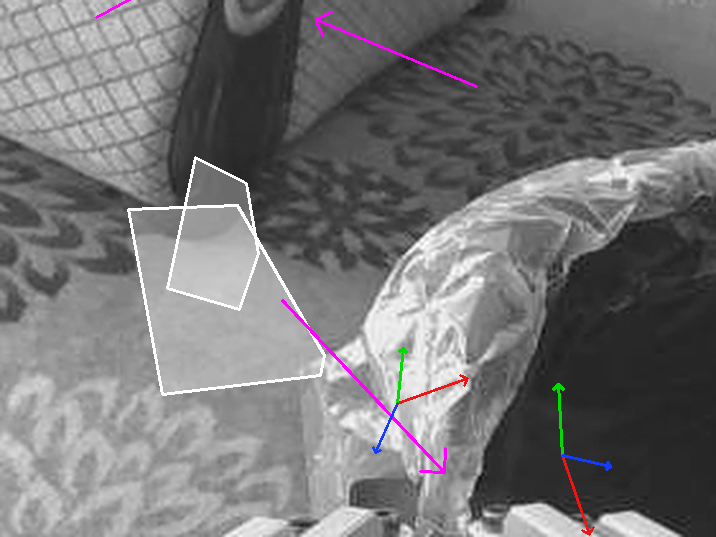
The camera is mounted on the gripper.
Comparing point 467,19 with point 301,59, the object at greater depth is point 467,19.
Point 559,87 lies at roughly 146 cm from the camera.
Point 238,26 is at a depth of 86 cm.
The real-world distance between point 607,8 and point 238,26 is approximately 108 cm.
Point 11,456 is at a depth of 75 cm.
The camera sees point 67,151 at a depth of 94 cm.
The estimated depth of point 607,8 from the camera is 176 cm.
